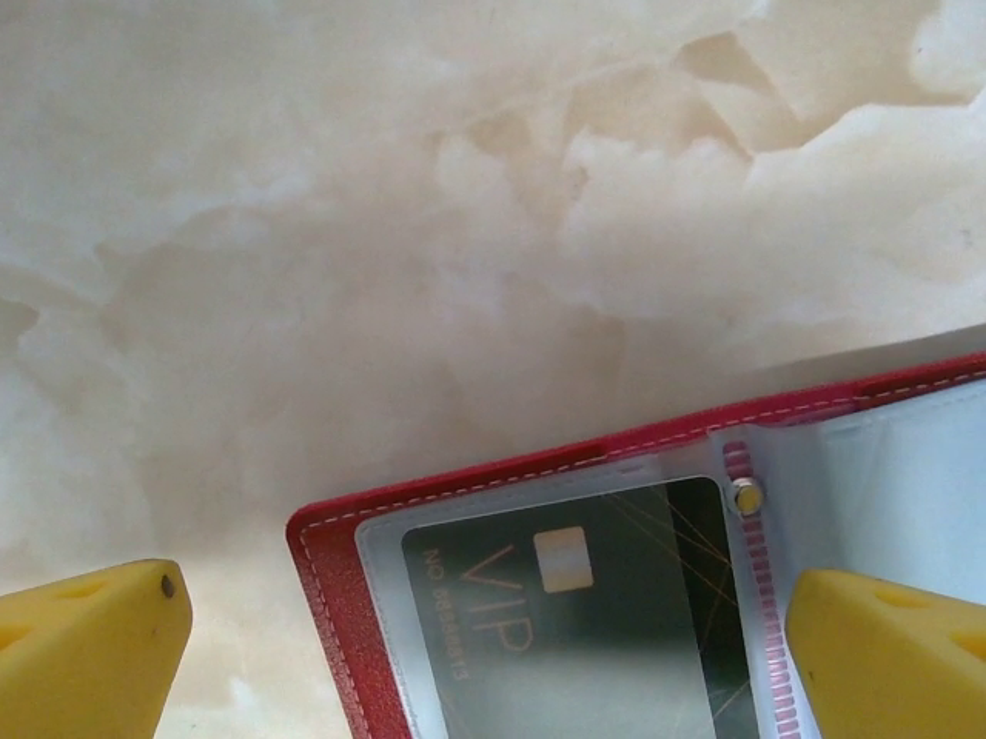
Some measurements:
Determine if the wallet at <590, 588> is positioned left of the end effector. Yes or no? -> no
Should the end effector go left or right so it's aligned with the black credit card at <580, 616>? -> right
Tell me how far into the scene the black credit card at <580, 616> sits, measured from the camera. Report lengths in centimeters. -> 10.8 cm
Suppose you drive the end effector forward by 2 cm. Would you still come up short of the wallet at <590, 588>? Yes or no? -> no
